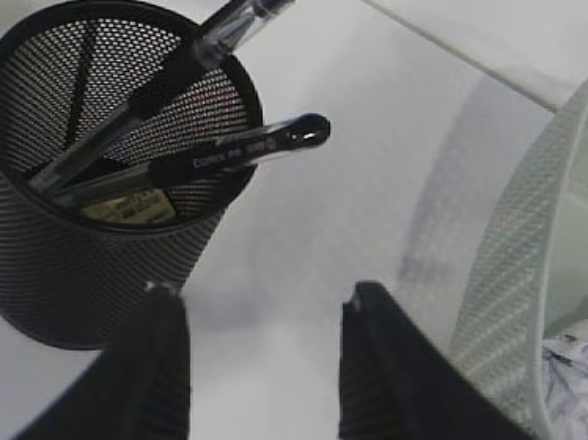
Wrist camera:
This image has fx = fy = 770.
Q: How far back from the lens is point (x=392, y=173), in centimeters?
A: 37.8 centimeters
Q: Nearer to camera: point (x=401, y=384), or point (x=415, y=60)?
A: point (x=401, y=384)
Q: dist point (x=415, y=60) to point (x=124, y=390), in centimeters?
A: 36.0 centimeters
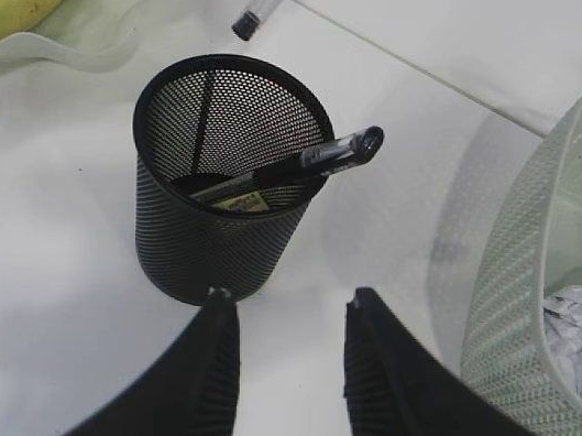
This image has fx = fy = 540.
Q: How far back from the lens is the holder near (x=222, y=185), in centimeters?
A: 26.0 centimeters
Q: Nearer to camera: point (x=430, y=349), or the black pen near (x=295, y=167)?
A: the black pen near (x=295, y=167)
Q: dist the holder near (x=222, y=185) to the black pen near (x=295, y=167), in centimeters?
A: 5.5 centimeters
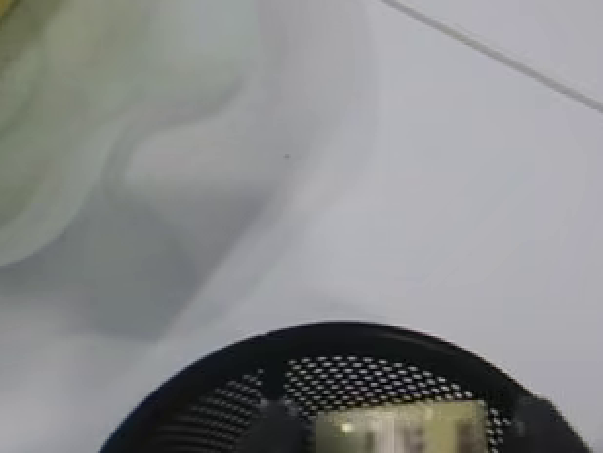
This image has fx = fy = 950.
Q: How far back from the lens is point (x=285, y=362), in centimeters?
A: 15.9 centimeters
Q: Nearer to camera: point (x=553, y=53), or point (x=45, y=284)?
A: point (x=45, y=284)
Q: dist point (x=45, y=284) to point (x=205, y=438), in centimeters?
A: 12.4 centimeters
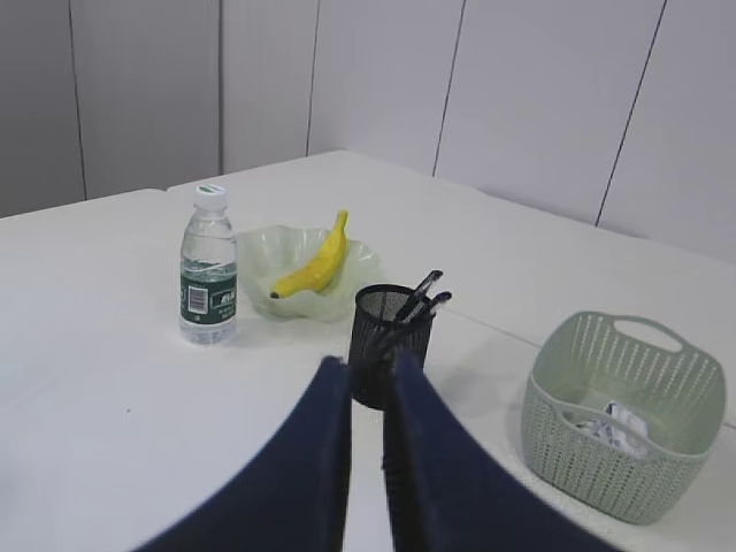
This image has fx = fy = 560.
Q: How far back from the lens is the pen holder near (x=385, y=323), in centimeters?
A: 53.1 centimeters
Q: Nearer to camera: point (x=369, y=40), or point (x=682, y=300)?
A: point (x=682, y=300)
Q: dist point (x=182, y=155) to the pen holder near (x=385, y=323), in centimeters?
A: 141.0 centimeters
